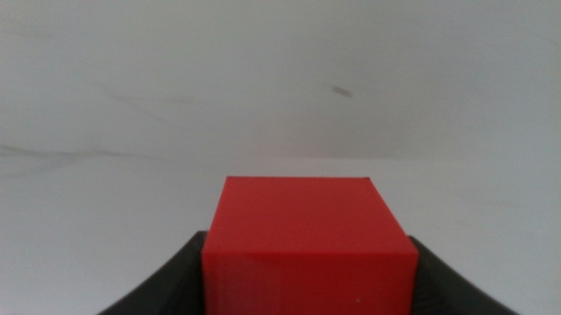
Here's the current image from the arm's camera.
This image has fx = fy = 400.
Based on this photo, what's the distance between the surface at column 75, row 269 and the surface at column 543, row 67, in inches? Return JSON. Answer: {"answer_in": 9.6}
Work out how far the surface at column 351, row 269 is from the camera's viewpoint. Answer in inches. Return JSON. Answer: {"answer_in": 3.9}
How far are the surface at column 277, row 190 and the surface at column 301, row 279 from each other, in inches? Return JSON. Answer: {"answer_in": 1.6}
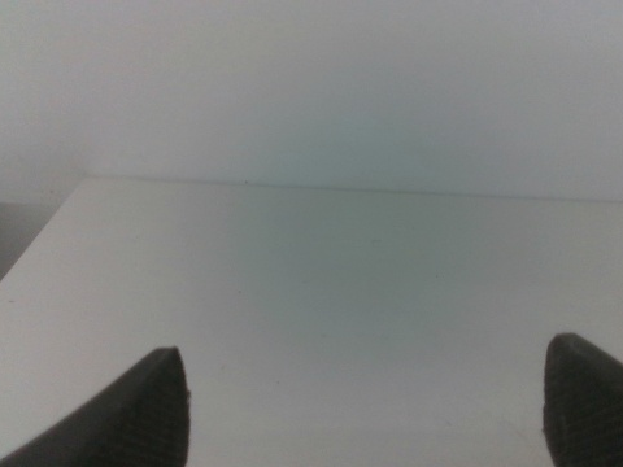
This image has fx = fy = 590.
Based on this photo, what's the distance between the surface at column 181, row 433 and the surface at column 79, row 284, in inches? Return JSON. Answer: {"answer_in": 14.9}
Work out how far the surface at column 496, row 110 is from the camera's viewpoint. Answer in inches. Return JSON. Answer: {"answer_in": 24.1}
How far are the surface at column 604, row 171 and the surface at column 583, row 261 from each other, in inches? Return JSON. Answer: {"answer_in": 6.5}
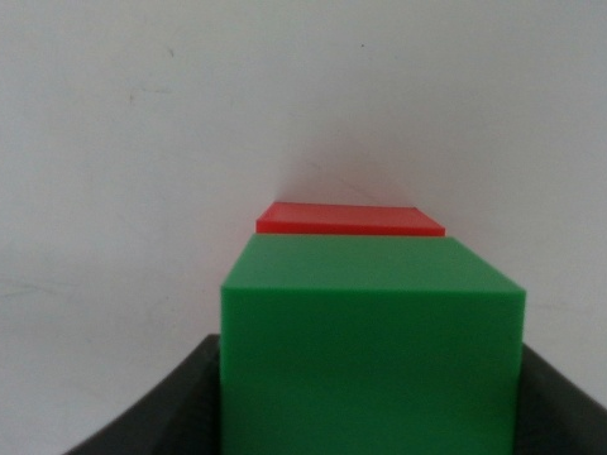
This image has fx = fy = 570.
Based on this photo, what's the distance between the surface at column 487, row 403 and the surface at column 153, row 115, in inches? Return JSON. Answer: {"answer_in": 5.4}
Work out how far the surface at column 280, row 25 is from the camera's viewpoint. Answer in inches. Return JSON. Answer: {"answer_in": 7.3}
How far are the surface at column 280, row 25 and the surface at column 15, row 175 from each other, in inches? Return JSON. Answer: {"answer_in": 4.0}
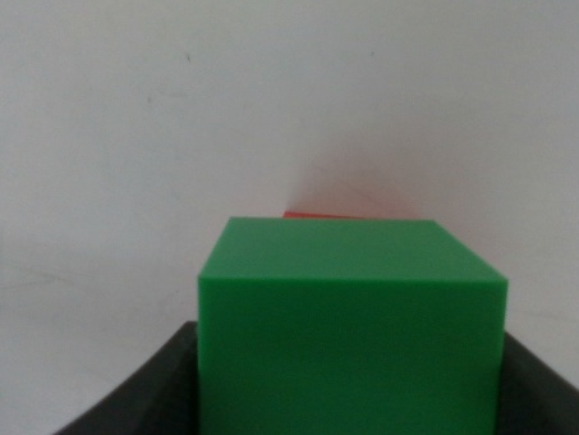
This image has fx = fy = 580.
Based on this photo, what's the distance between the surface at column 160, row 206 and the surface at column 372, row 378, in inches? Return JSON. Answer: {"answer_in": 5.0}
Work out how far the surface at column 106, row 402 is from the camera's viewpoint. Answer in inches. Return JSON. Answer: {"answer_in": 3.4}
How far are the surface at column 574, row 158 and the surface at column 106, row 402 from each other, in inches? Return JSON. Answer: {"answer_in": 7.1}
